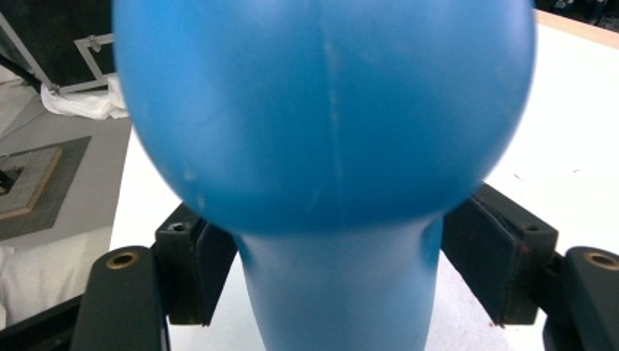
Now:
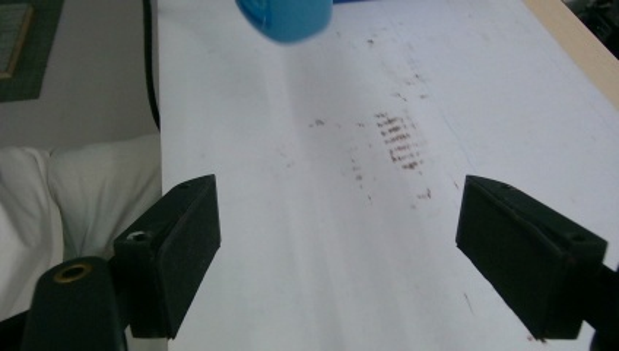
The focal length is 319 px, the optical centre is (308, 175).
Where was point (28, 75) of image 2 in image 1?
[47, 207]
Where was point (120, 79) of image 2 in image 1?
hidden
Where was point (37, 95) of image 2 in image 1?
[51, 224]
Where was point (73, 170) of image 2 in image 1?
[36, 263]
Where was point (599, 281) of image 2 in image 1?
on the gripper
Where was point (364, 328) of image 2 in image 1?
out of view
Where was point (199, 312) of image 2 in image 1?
out of view
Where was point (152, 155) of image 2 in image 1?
hidden
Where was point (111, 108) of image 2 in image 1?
hidden
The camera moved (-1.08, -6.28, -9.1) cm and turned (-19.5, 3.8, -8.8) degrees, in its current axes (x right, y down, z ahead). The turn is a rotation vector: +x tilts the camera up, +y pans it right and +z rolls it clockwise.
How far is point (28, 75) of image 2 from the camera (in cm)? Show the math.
Match in image 1: (47, 207)
Lens distortion: small
Without the rotation = (47, 207) rotated by (19.5, -3.8, 8.8) degrees = (2, 48)
Parallax in y = 48 − 75 = -27 px
Pixels from centre = 48 − 175 = -127 px
Depth = (focal length × move down − pixels from centre × move ahead) ÷ parallax = (319 × (-6.28) − (-127) × (-9.1)) ÷ (-27) = (-2003.32 − 1155.7) ÷ (-27) = -3159.02 ÷ (-27) = 117.0 cm
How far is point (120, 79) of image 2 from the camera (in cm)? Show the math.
Match in image 1: hidden, so can't triangulate
Depth ≈ 120.0 cm
